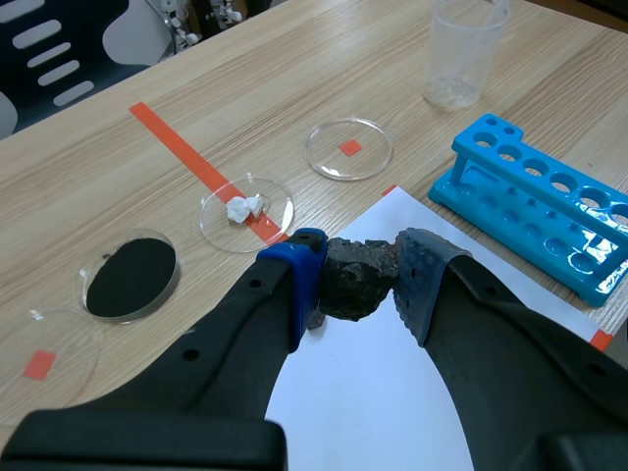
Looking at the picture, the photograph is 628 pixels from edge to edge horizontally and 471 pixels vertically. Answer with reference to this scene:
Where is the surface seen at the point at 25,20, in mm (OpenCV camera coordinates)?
(-636, -485, 833)

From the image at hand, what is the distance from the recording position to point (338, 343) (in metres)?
0.292

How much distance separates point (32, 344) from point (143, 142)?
0.237 m

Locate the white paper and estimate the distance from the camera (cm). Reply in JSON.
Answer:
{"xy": [373, 392], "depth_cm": 27.0}

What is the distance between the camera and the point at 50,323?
1.037ft

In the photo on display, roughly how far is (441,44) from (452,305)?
1.229ft

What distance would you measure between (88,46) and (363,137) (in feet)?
2.994

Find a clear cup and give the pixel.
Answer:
[461,54]

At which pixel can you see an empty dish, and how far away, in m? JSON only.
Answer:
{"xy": [349, 149], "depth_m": 0.409}

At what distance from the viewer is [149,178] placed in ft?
1.326

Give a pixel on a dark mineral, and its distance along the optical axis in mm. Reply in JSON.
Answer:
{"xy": [355, 285], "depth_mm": 122}

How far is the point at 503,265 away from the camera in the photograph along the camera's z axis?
320mm

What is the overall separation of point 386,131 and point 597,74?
27.3 centimetres

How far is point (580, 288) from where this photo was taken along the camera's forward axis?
292mm

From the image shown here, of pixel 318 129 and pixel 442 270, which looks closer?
pixel 442 270

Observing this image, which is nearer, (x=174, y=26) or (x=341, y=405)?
(x=341, y=405)

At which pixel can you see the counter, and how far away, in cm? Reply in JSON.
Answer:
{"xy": [294, 69], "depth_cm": 49.9}

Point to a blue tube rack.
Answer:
[535, 206]

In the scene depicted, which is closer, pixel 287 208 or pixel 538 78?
pixel 287 208

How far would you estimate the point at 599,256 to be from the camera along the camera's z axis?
298 millimetres

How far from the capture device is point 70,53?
0.941m

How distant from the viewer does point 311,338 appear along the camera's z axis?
0.968 feet

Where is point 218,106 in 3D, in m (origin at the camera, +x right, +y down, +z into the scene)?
(-0.120, -0.165, 0.465)
